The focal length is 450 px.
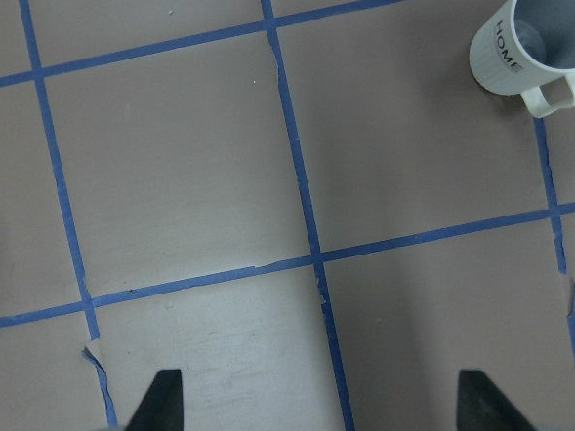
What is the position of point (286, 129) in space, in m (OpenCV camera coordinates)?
(-0.001, -0.087, 0.452)

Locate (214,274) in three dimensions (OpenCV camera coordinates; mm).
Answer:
(-75, 60, 459)

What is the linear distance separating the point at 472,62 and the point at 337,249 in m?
0.223

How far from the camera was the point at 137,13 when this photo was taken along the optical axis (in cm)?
44.9

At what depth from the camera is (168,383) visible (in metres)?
0.134

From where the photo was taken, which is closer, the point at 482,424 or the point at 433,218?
the point at 482,424

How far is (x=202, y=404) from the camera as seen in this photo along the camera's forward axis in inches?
18.37

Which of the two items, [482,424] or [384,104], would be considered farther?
[384,104]

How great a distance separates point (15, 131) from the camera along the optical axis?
1.496 feet

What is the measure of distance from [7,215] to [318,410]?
37.8 cm

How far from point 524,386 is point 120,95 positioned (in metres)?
0.505

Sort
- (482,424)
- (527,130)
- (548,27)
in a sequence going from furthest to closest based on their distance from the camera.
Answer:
(527,130) → (548,27) → (482,424)

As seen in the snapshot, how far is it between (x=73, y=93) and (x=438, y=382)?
0.473 m

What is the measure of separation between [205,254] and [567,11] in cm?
39.4

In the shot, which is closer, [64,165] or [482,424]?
[482,424]

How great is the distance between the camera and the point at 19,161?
457 mm

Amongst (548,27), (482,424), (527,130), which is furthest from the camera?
(527,130)

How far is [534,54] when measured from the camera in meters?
0.440

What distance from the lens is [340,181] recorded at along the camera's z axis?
1.489 ft

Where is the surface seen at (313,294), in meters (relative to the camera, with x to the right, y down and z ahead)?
(0.027, 0.081, 0.459)

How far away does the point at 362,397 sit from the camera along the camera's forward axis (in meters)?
0.464

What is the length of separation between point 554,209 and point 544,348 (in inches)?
5.57

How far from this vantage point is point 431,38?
44.6cm
